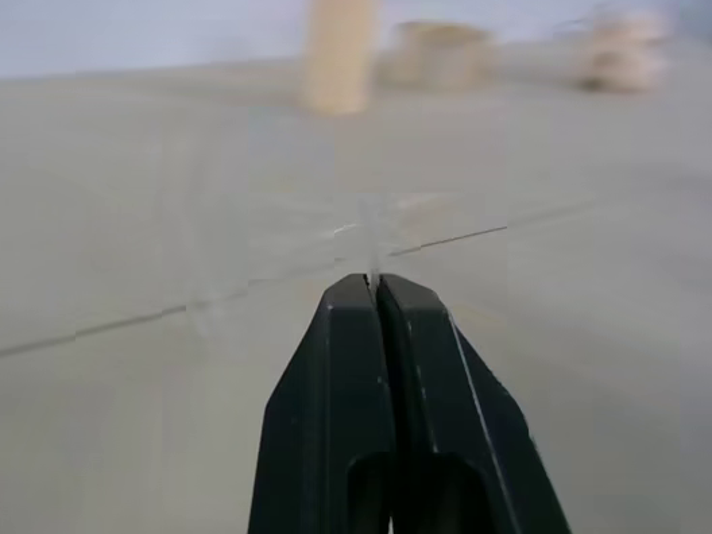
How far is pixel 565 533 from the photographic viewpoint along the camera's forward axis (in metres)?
0.06

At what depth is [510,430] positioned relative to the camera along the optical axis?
0.06 meters

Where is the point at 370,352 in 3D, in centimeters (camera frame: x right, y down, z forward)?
(0.2, 1.1, 6.8)

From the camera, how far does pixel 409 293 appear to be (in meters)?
0.08

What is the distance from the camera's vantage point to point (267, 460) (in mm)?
59

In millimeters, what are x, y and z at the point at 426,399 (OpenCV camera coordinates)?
(8, 16, 63)

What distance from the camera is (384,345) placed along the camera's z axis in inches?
2.91

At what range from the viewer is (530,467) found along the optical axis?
0.196ft

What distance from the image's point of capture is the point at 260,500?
0.185 feet

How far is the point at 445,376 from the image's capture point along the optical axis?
0.07 metres

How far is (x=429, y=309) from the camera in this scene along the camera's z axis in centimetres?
7.5
